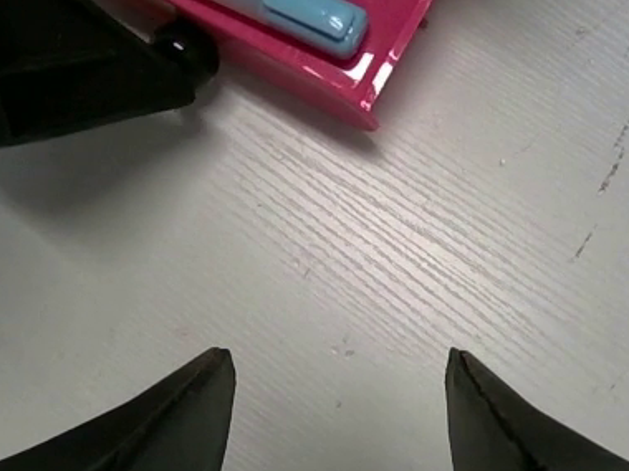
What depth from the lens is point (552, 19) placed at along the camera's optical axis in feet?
0.992

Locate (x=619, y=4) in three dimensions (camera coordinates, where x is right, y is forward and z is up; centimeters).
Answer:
(14.2, 30.0, 10.8)

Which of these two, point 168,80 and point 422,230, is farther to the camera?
point 422,230

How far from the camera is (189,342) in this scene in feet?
0.964

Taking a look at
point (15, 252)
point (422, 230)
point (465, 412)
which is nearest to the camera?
point (465, 412)

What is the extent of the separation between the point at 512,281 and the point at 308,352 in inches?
3.78

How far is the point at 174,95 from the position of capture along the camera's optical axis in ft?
0.898

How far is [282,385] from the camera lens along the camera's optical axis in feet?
0.936

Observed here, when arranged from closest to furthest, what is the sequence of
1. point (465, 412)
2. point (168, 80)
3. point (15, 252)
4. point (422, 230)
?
point (465, 412) < point (168, 80) < point (422, 230) < point (15, 252)

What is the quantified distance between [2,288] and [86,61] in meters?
0.123

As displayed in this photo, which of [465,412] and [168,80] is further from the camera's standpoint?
[168,80]

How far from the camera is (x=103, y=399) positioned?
294 millimetres

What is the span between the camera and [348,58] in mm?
293

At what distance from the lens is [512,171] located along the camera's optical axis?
291mm

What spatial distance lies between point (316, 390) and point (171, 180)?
0.118 meters

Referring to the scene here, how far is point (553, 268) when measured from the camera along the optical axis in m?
0.281

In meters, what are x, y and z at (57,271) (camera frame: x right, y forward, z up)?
(-0.118, 0.307, -0.017)

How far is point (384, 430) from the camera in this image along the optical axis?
0.907ft

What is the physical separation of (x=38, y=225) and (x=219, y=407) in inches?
8.26

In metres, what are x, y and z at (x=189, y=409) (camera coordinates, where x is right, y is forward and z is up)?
(-0.022, 0.114, -0.031)

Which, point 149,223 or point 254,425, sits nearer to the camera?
point 254,425

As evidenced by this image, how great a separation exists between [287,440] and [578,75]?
212 millimetres

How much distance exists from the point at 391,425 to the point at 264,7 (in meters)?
0.191
